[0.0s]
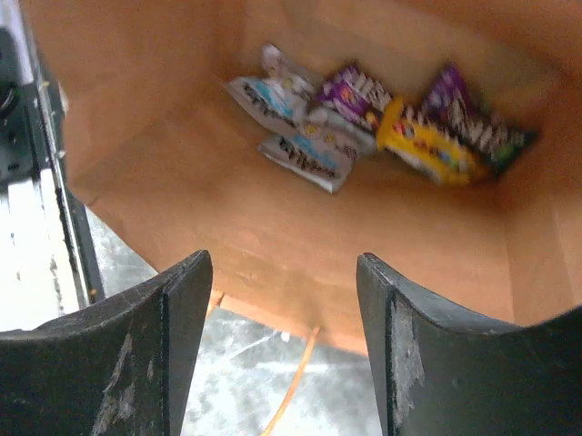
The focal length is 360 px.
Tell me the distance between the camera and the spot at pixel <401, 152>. 13.8 inches
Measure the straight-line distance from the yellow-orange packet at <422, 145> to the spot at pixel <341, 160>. 3.1 inches
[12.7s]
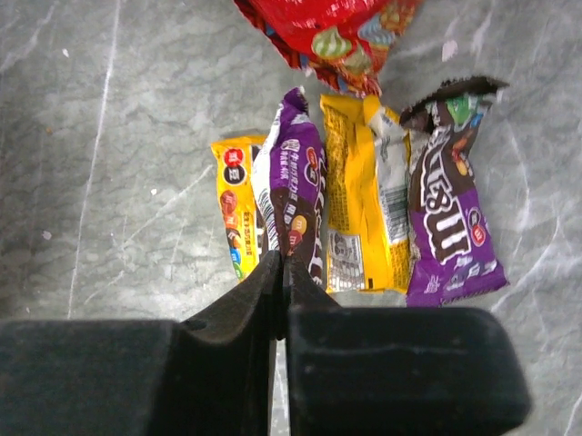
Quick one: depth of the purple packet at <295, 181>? 6.2 inches
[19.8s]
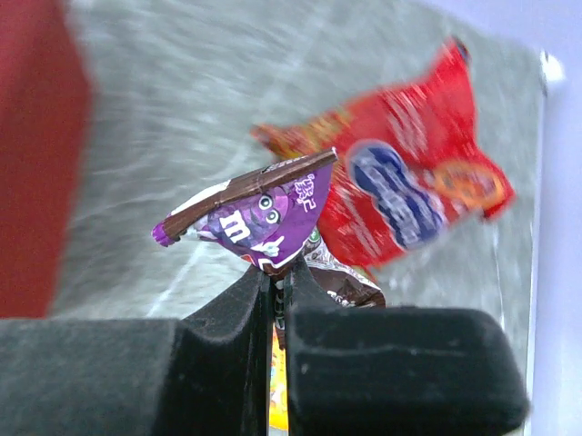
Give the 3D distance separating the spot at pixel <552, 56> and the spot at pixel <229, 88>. 19.2 inches
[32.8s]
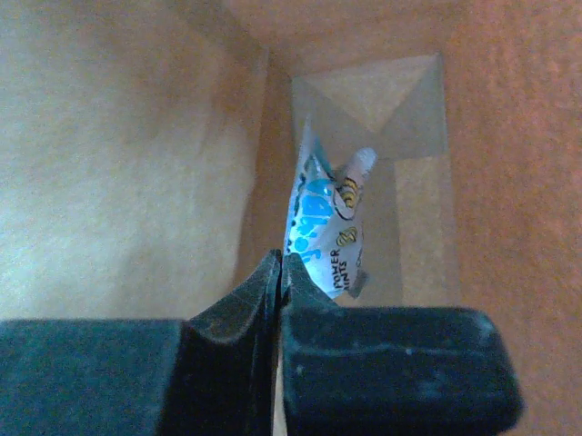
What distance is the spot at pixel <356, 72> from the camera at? 12.0 inches
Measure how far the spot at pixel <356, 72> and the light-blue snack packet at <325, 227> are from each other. 7.7 inches
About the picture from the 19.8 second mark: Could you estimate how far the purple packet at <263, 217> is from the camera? 4.5 inches
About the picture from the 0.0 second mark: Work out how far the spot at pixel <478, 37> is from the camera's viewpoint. 13.1 inches
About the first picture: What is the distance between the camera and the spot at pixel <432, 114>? 14.1 inches
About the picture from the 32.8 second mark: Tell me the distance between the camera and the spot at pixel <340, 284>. 7.0 inches
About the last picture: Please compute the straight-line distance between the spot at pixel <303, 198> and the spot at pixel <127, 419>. 5.3 inches
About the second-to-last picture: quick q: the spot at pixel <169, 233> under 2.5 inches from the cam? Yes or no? no
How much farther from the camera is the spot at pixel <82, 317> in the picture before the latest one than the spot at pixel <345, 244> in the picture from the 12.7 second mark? 5.0 inches
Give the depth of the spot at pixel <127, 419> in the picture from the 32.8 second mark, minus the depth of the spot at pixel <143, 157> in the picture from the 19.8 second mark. -13.3 inches
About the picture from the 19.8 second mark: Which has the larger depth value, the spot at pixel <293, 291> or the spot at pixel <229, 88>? the spot at pixel <229, 88>
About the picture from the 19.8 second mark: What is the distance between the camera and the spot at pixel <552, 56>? 21.0 inches
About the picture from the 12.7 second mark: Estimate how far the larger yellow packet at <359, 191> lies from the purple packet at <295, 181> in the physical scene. 1.8 inches
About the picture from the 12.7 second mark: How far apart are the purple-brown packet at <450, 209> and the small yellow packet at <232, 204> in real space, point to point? 4.7 inches
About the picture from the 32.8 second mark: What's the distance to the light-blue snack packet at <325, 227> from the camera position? 6.5 inches
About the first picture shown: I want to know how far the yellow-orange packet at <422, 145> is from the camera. 13.5 inches
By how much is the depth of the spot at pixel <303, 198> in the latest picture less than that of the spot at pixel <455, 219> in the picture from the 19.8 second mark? 6.9 inches
